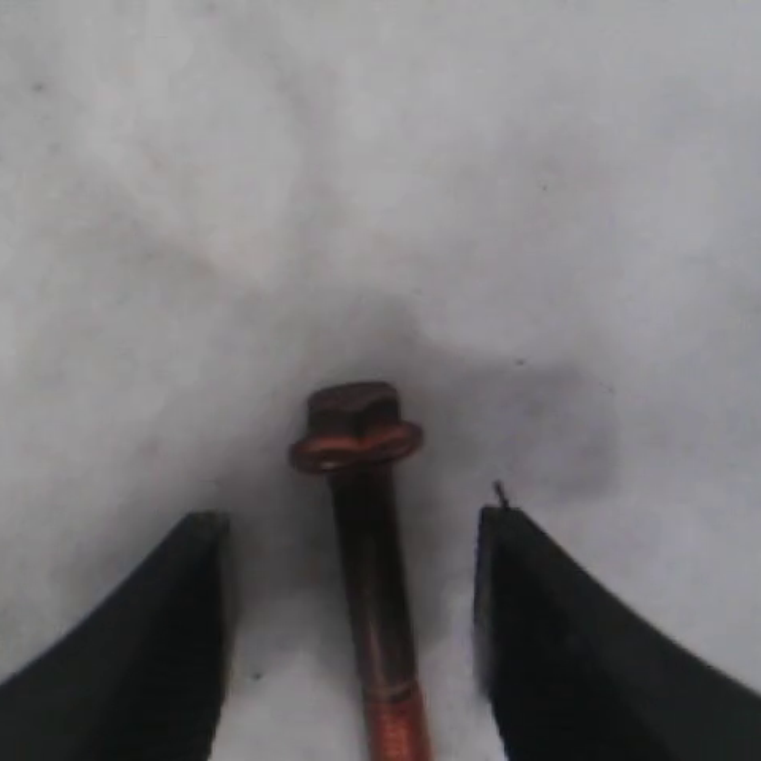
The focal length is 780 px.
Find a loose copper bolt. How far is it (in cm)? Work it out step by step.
Pixel: (362, 523)
Edges: (354, 383), (362, 700)
Size in pixels = sqrt((362 - 354)^2 + (700 - 383)^2) = 317 px
Actual size ≈ 5.1 cm
Distance = focal length * actual size / size in pixels = 780 * 5.1 / 317 = 12.5 cm
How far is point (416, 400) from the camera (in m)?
0.127
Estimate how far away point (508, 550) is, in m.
0.100
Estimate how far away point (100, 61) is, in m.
0.114
